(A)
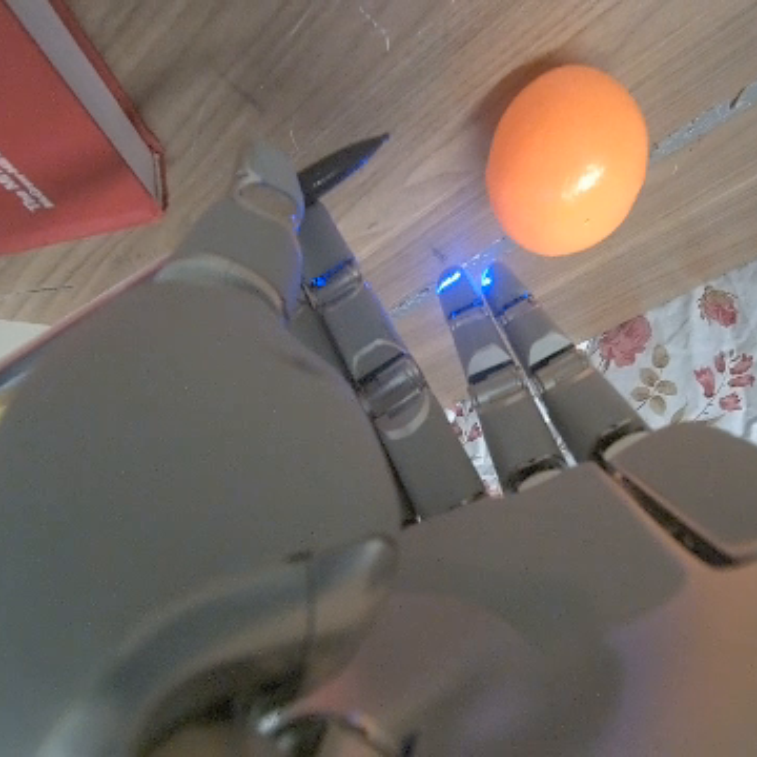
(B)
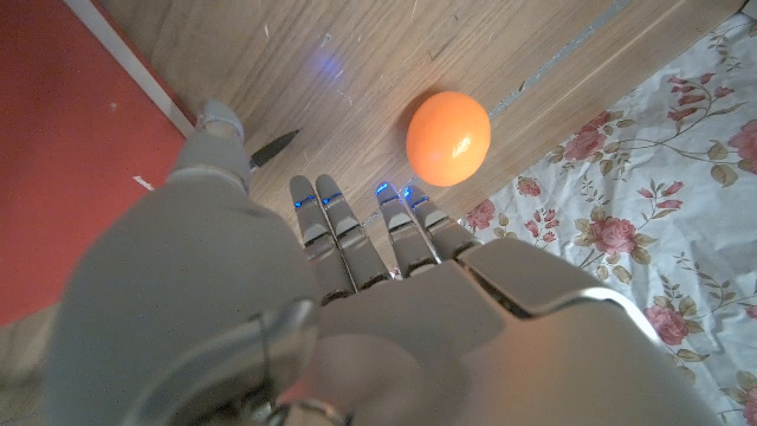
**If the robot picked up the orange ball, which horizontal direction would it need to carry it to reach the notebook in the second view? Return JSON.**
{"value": "left"}

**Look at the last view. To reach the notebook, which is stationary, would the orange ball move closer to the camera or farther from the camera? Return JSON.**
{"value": "closer"}

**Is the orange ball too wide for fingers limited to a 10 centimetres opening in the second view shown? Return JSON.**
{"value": false}

